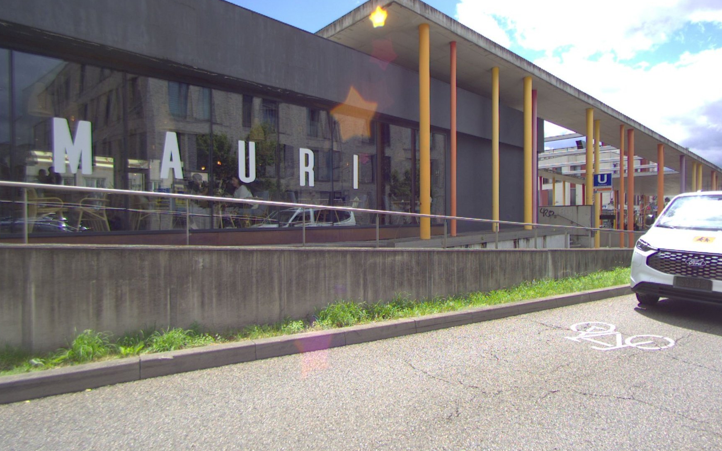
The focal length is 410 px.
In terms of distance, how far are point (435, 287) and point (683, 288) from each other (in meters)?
3.62

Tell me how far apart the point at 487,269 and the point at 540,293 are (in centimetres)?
102

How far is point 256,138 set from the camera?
31.9ft

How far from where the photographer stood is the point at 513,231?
45.8ft

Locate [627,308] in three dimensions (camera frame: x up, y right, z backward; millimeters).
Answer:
(-1245, 4164, -6503)

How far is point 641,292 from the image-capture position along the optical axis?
23.5 feet

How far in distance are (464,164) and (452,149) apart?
228 cm

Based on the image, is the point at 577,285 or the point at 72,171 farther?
the point at 577,285

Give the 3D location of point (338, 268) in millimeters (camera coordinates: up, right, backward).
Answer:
(-550, -299, -5463)

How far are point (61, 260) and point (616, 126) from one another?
24733mm

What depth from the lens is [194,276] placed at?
445 cm

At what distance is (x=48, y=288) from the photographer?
12.3 ft

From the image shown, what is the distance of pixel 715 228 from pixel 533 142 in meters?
10.7

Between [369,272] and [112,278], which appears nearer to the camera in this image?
[112,278]

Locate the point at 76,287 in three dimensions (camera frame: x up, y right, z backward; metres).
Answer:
(-0.58, -2.76, -3.90)

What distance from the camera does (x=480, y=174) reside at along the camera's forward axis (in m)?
14.9

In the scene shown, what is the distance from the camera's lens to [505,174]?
16.1 m

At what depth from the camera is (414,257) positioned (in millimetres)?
6288

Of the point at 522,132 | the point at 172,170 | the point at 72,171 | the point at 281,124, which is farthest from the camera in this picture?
the point at 522,132

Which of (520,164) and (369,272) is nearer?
(369,272)

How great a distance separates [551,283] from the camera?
25.5 feet

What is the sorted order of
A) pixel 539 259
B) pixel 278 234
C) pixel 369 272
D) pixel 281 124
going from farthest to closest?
1. pixel 281 124
2. pixel 278 234
3. pixel 539 259
4. pixel 369 272

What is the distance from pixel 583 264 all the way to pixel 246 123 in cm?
933
